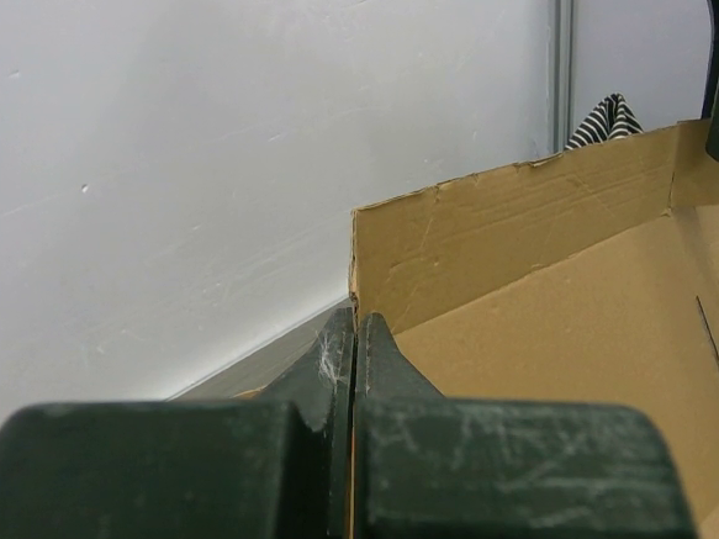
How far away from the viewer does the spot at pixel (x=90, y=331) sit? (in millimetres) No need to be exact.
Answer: 470 mm
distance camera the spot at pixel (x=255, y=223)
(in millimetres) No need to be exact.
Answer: 544 mm
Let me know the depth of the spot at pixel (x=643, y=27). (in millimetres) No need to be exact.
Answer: 663 mm
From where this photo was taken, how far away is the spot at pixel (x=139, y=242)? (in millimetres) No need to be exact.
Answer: 474 mm
